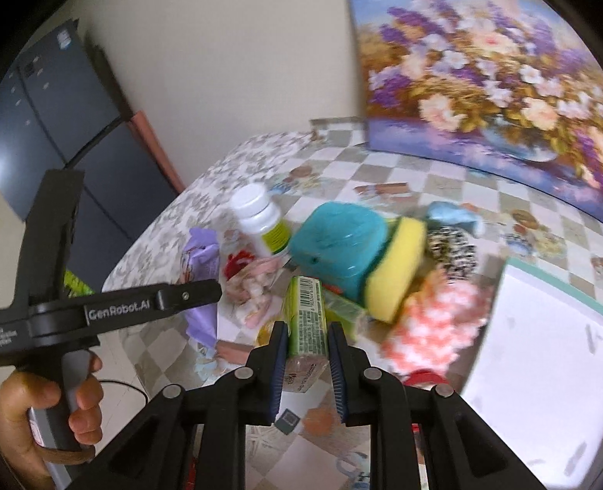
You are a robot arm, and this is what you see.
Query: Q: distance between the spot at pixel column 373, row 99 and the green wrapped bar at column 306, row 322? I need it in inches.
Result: 17.9 inches
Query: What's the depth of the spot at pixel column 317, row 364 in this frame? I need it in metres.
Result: 0.108 metres
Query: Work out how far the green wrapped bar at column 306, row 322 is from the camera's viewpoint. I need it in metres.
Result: 0.117 metres
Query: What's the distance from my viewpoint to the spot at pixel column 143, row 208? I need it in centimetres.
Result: 121.2 centimetres
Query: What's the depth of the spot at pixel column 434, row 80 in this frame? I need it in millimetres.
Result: 299 millimetres
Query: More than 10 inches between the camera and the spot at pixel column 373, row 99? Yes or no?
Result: yes
